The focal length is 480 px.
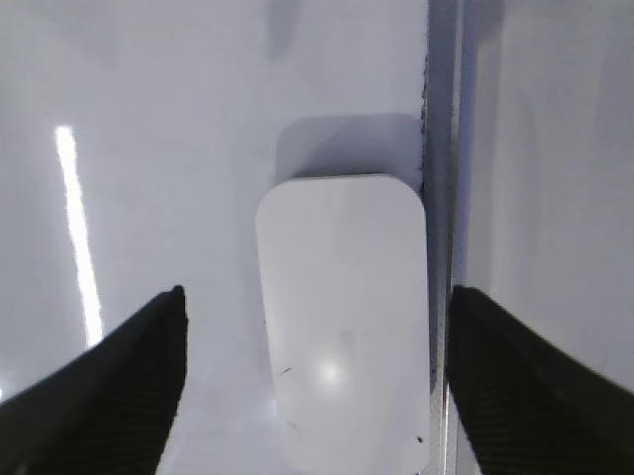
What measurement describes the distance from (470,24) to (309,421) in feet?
0.569

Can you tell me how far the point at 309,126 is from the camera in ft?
0.635

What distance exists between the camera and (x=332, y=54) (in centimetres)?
18.4

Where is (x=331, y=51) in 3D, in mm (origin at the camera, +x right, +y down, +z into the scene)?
(5, -63, 184)

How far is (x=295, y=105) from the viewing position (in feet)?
0.629

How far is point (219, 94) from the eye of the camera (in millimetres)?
194

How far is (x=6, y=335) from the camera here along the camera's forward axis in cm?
24.2

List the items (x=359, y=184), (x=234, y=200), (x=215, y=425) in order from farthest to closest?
1. (x=215, y=425)
2. (x=234, y=200)
3. (x=359, y=184)

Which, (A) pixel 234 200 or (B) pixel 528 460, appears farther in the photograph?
(A) pixel 234 200

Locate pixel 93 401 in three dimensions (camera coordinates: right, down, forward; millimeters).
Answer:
(-33, 27, 72)

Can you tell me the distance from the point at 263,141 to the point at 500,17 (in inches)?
3.94

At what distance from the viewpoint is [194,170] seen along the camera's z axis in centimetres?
20.5

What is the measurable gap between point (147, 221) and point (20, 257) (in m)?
0.066

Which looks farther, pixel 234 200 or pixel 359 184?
pixel 234 200

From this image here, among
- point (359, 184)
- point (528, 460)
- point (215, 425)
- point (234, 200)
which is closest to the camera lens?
point (528, 460)

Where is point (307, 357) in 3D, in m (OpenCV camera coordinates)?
(-0.005, 0.058, 0.203)

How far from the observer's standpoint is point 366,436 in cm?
21.2

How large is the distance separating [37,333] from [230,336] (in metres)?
0.097

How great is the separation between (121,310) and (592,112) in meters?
0.219

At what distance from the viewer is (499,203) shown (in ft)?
0.659

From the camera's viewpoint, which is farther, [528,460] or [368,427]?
[368,427]

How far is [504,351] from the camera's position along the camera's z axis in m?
0.087
